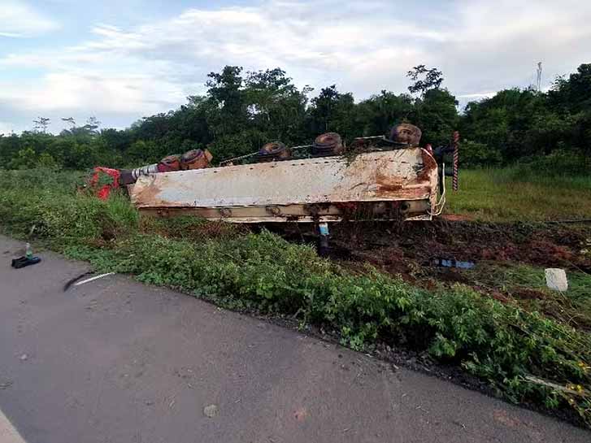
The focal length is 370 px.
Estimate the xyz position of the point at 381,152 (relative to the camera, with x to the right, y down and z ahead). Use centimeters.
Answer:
(127, -102, 547)

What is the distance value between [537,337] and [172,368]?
85.0 inches

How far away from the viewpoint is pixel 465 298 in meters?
2.47

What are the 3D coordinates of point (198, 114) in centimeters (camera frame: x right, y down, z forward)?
(-626, -692, 2359)

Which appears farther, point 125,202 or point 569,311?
point 125,202

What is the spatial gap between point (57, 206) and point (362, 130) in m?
15.2

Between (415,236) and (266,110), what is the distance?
1583cm

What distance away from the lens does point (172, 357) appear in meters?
2.47

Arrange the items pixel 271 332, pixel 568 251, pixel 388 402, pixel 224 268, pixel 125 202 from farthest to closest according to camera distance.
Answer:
pixel 125 202
pixel 568 251
pixel 224 268
pixel 271 332
pixel 388 402

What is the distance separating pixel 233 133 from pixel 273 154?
14.3 m

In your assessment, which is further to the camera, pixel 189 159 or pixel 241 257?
pixel 189 159

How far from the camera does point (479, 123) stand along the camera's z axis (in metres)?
18.2

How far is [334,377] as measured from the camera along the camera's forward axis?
7.20 ft

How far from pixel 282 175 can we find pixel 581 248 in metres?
4.33

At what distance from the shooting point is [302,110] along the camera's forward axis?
21108 mm

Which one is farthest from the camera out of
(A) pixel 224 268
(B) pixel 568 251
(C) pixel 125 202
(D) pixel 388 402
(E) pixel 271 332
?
(C) pixel 125 202

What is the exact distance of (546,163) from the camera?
12.1 m

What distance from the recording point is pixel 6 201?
6424 mm

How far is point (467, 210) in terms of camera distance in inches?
307

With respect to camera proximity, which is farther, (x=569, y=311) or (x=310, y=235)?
(x=310, y=235)

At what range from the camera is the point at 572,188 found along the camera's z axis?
9.48m

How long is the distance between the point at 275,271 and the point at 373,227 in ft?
9.35

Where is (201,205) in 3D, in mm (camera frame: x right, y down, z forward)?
(-1611, -277, 6224)
